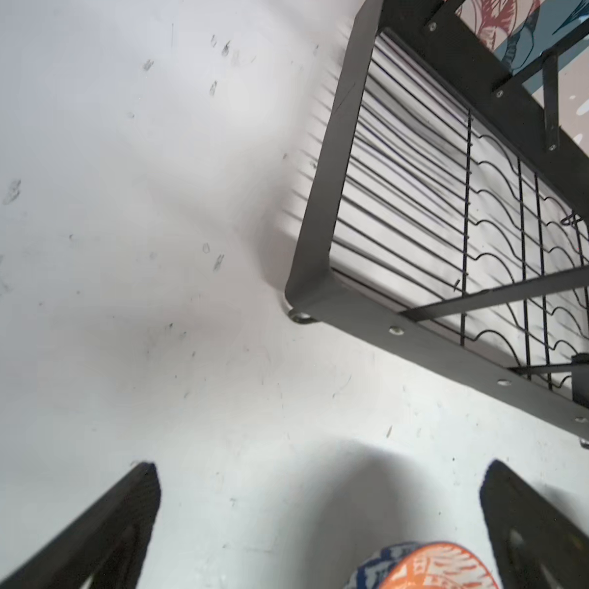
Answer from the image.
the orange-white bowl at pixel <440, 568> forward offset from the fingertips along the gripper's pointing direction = 3.5 cm.
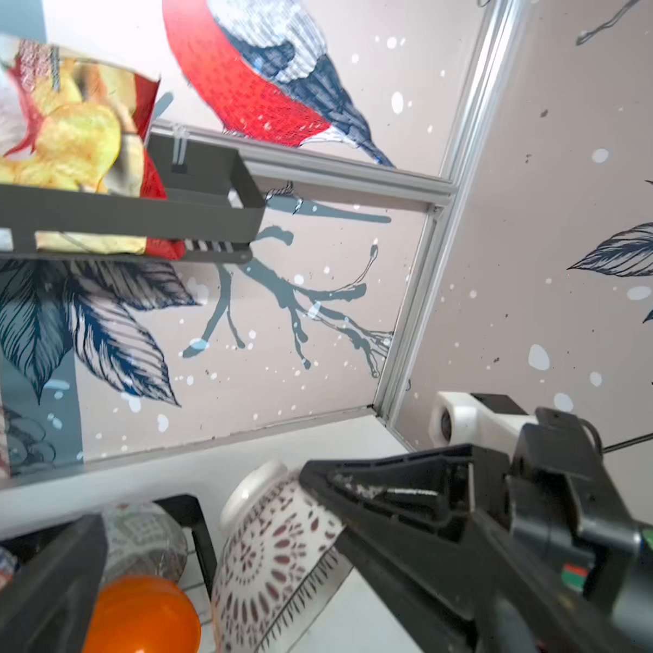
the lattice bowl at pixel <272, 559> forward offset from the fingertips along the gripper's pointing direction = 3.1 cm.
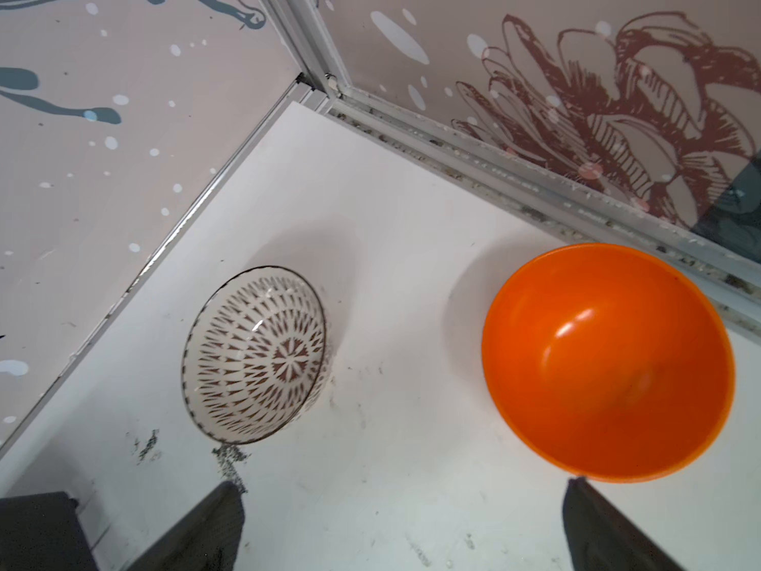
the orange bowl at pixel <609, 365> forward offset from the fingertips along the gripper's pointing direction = 10.5 cm.
